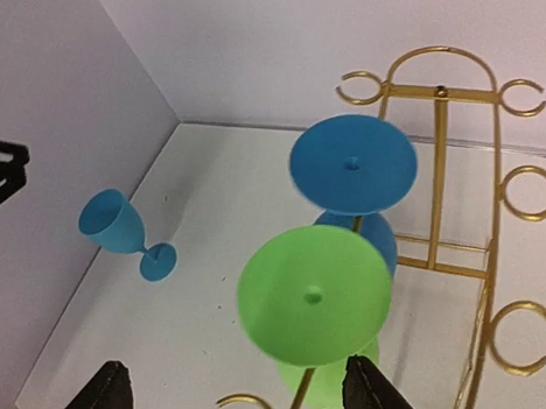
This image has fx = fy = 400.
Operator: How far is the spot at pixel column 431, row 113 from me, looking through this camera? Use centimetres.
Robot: 61.3 centimetres
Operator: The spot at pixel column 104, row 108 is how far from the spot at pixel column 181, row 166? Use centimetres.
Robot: 19.7 centimetres
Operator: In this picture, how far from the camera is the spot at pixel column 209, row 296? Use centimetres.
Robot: 60.9 centimetres
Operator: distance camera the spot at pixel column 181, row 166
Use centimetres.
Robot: 80.5 centimetres
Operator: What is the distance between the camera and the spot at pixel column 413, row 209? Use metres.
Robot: 0.580 metres
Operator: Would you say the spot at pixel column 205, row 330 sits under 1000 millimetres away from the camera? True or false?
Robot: true
